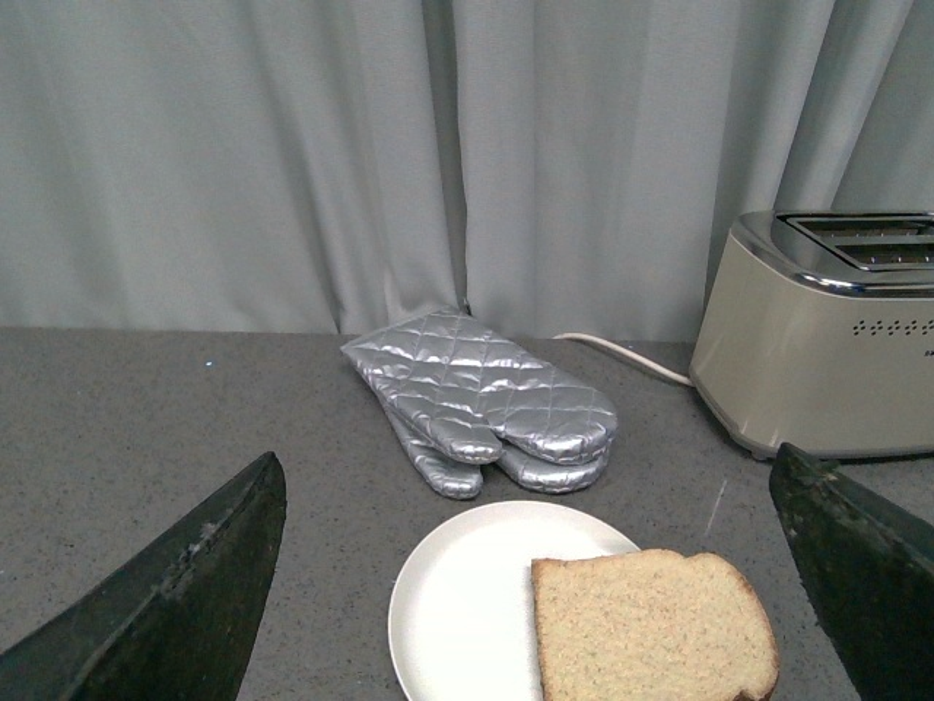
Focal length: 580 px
<question>the light brown wholewheat bread slice relative to the jaws, all three axes please
I need it in cm.</question>
<answer>10.3 to the right, 25.3 down and 14.8 forward</answer>
